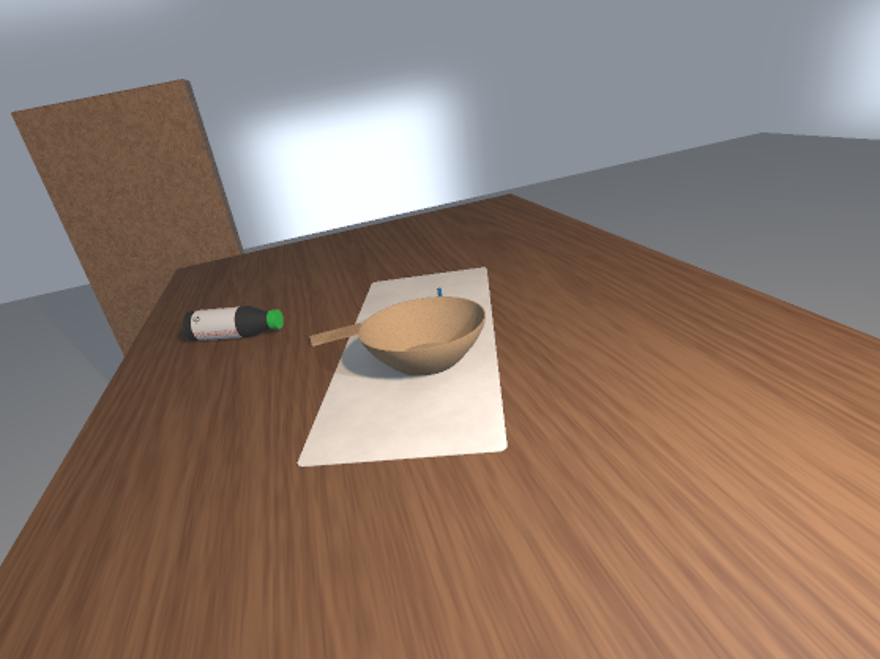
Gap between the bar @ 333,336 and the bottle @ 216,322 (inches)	2.4
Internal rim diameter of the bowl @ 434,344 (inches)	6.2
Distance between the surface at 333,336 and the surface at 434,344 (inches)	6.7
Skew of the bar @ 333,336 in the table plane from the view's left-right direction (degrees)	18
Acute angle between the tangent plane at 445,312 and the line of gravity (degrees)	32
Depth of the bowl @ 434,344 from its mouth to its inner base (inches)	2.0
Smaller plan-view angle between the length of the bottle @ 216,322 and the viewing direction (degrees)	78
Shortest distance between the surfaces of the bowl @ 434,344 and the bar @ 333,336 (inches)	3.3
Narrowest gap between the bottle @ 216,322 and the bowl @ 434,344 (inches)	8.0
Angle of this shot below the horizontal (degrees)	24
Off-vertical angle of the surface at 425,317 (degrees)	35
